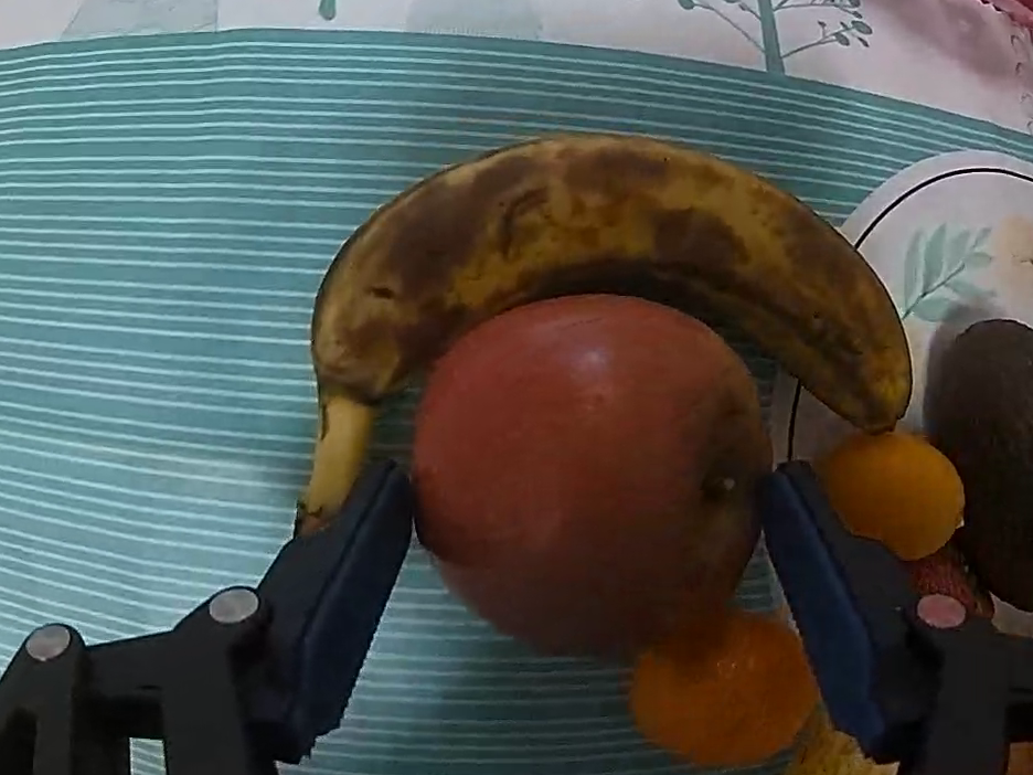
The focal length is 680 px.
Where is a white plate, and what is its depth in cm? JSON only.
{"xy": [966, 239], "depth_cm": 18.9}
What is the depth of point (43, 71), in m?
0.147
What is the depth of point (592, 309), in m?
0.113
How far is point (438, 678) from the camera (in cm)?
14.0
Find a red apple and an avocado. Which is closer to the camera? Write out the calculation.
Red apple: pixel (592, 448), depth: about 10.0 cm
Avocado: pixel (1014, 409), depth: about 13.7 cm
Compare the depths: 10.0 < 13.7
Closer to the camera: red apple
